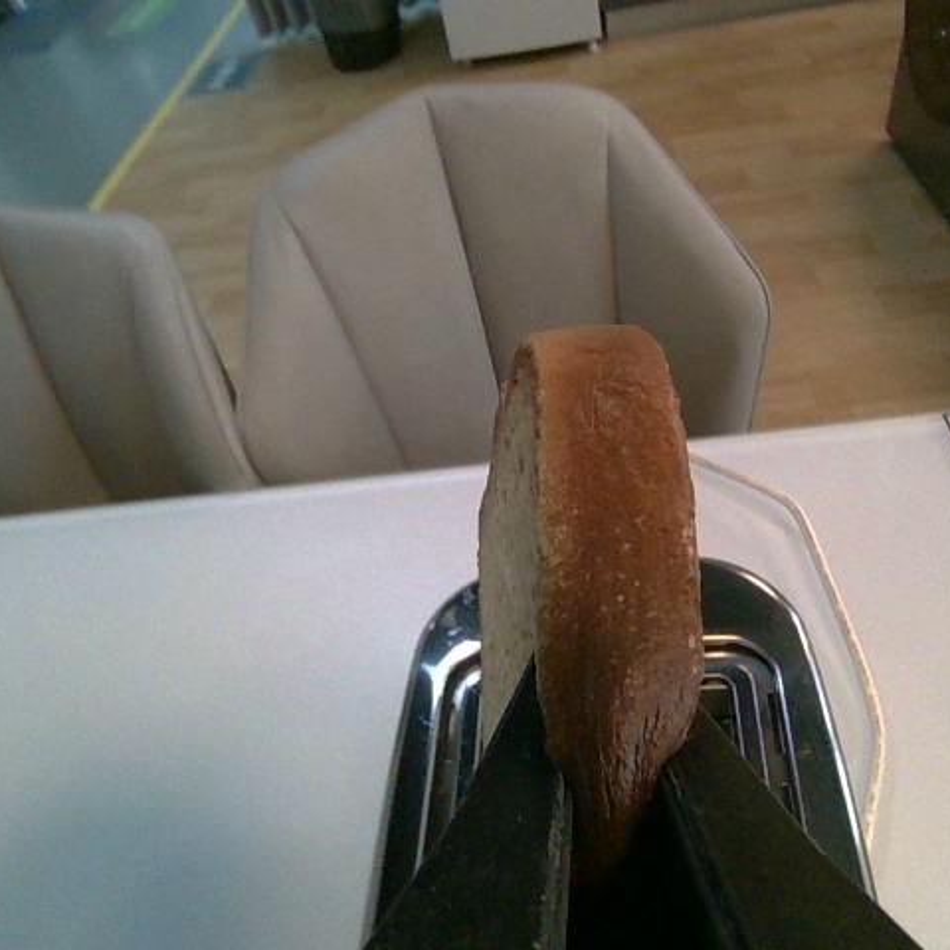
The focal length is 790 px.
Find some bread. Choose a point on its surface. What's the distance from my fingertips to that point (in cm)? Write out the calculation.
Where the fingertips would meet: at (592, 659), depth ~ 10.0 cm
Bread: at (584, 533), depth ~ 7.7 cm
Forward = object depth - fingertip depth = 7.7 - 10.0 = -2.3 cm
Right of the fingertips ~ -0.3 cm
Down from the fingertips ~ -1.8 cm
Straight-line distance = sqrt(forward**2 + right**2 + down**2) = sqrt((-2.3)**2 + (-0.3)**2 + (-1.8)**2) = 2.9 cm
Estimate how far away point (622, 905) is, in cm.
7.3
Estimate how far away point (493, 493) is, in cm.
13.9
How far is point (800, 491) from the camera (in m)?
0.570
